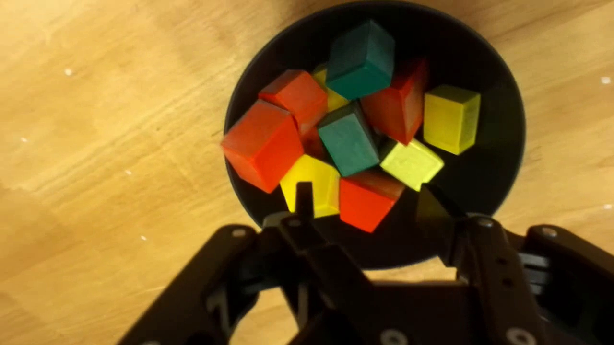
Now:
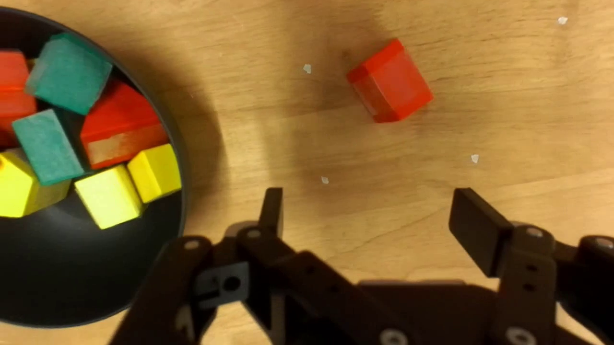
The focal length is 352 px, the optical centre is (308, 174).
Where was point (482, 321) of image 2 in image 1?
on the gripper
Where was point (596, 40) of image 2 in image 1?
out of view
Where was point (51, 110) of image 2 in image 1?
[353, 114]
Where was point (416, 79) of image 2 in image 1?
out of view
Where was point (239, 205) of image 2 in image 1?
hidden
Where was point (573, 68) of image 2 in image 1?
out of view
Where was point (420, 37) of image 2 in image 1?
out of view
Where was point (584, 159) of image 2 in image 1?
out of view
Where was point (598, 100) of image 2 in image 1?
out of view
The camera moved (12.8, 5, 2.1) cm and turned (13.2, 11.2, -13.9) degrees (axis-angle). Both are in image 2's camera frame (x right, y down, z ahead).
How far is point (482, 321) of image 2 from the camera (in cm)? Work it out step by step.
In image 1: it moves with the camera, so can't triangulate
Estimated depth ≈ 8.2 cm
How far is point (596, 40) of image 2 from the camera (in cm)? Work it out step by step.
In image 1: out of view, so can't triangulate
Estimated depth ≈ 22.5 cm
